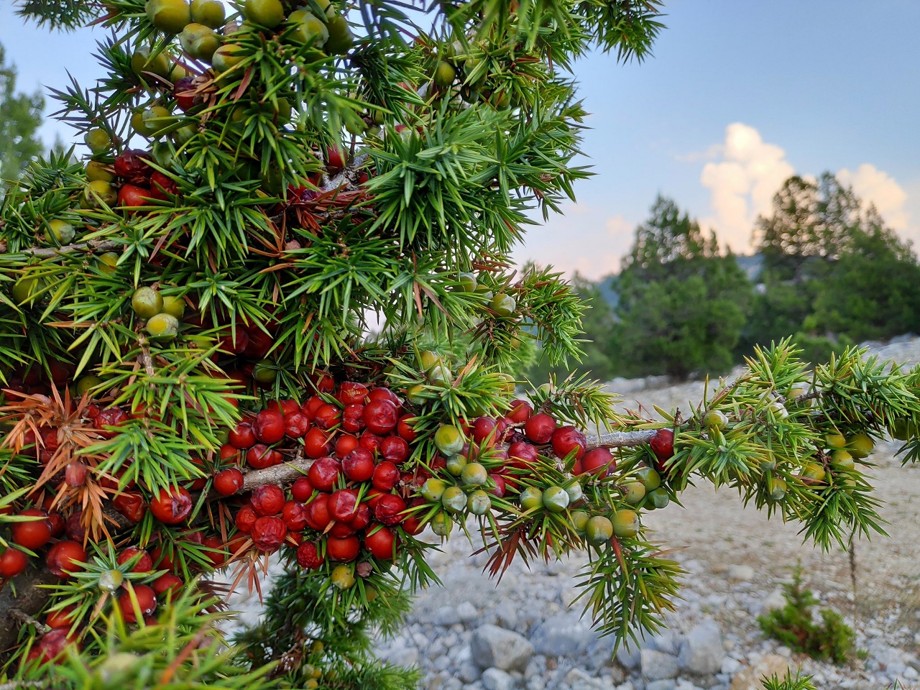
What's the camera's distance to the grey rock at (563, 635) (m)? Just the number. -> 1.59
